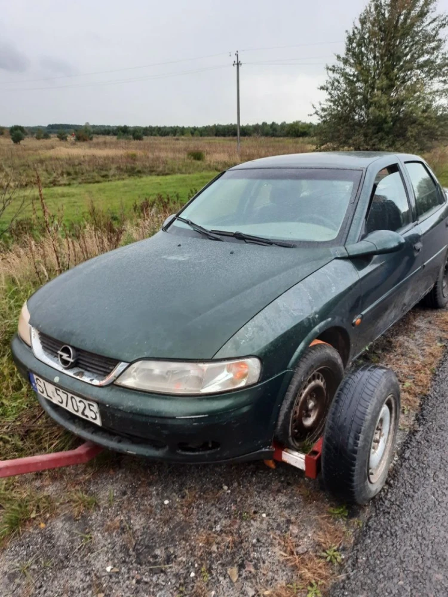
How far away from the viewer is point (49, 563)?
5.82 feet

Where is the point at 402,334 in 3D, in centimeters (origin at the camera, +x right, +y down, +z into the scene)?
(163, 33, 381)

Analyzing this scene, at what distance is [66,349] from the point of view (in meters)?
1.98

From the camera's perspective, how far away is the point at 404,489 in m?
2.12

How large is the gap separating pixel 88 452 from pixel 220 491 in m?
0.75

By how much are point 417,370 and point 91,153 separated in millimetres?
31487

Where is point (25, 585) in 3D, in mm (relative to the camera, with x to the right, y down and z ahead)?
(-796, 1157, 1684)

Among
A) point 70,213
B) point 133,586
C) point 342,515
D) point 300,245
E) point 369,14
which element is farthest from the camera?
point 369,14

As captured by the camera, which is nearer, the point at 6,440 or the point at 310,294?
the point at 310,294

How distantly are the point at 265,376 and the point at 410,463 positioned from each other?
1123 millimetres

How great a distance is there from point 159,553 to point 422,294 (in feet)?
10.0

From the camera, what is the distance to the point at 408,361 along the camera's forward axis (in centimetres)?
335

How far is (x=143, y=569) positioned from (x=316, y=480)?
95cm

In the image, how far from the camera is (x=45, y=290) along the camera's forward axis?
2.45 meters

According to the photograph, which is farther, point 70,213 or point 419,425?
point 70,213

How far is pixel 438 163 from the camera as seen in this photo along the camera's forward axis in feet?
60.3

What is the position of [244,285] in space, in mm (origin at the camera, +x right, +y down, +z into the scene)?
(106, -69, 2145)

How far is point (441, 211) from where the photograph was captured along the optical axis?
3.85 m

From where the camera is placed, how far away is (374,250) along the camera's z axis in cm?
247

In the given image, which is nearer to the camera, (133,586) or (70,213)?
(133,586)

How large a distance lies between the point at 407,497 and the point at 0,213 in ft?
16.0

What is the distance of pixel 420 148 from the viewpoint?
53.6ft

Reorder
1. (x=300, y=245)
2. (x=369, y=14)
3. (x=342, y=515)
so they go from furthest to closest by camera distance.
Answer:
(x=369, y=14) → (x=300, y=245) → (x=342, y=515)
